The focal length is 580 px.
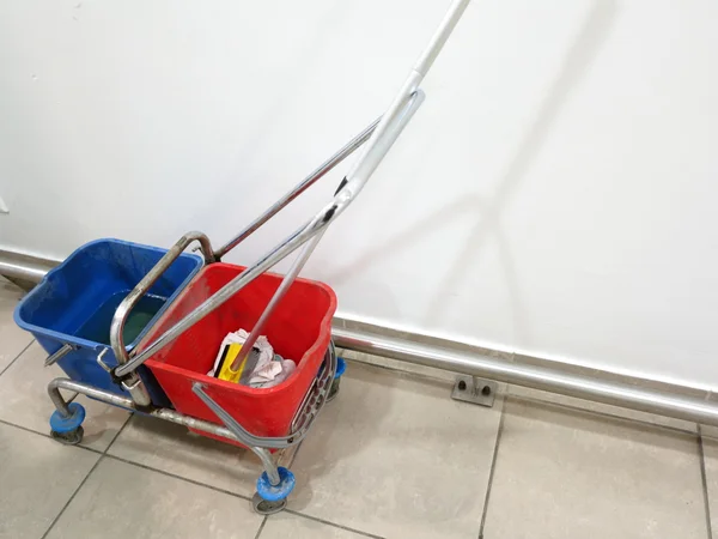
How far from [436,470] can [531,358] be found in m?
0.30

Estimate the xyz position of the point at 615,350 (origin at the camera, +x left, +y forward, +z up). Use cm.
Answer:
(-50, 113, -16)

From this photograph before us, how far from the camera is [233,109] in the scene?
40.7 inches

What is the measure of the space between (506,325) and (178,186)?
734mm

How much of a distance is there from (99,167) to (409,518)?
0.95 metres

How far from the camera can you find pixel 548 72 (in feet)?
2.75

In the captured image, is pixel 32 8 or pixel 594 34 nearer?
pixel 594 34

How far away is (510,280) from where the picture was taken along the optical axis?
1.10 meters

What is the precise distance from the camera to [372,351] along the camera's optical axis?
4.04 ft

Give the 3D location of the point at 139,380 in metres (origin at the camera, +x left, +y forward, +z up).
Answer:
(0.36, 0.96, -0.18)

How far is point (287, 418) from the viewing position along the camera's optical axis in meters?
0.97

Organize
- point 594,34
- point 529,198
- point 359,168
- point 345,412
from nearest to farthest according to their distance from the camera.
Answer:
1. point 359,168
2. point 594,34
3. point 529,198
4. point 345,412

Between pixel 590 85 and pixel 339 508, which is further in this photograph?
pixel 339 508

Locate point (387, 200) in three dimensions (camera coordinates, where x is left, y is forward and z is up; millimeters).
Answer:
(-52, 1064, 127)

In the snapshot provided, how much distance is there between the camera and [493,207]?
1.00 meters

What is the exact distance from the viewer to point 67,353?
1.02m

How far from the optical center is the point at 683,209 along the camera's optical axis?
911 mm

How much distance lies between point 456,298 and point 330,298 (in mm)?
281

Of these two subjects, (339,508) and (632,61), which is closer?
(632,61)

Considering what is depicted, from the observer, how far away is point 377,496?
3.52 feet

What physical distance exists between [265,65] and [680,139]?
0.65 metres

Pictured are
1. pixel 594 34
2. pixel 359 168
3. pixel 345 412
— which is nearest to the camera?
pixel 359 168

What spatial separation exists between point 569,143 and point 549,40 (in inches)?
6.4
